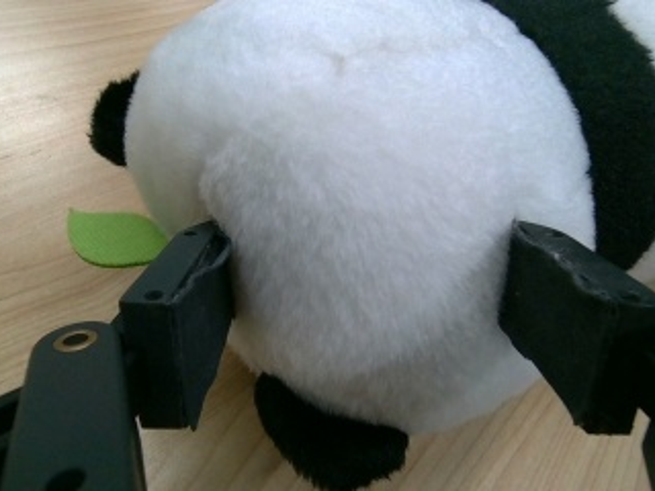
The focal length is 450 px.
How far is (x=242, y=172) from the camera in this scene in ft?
0.29

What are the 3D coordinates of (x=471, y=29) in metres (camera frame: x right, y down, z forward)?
(0.035, -0.052, 0.107)

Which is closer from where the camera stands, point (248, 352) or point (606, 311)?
point (606, 311)

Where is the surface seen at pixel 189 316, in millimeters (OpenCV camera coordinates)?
(-22, 11, 71)

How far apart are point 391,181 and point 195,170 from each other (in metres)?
0.04

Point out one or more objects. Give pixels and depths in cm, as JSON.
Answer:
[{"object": "soft black-and-white stuffed panda", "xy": [379, 185], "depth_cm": 8.2}, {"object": "small green felt leaf", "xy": [113, 240], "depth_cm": 16.8}]

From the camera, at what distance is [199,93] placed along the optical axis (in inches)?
3.63

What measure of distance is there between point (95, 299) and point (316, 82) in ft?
0.38

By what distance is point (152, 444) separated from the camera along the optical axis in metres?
0.13

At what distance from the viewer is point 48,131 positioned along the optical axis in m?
0.19

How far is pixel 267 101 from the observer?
9.0 cm

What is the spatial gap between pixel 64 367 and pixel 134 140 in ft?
0.21

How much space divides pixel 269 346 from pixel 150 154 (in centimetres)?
5.3

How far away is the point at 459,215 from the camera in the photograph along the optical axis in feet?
0.28

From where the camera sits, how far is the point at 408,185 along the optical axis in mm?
82

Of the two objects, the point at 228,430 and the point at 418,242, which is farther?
the point at 228,430

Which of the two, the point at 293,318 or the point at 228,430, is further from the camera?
the point at 228,430

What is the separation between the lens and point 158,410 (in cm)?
7.1
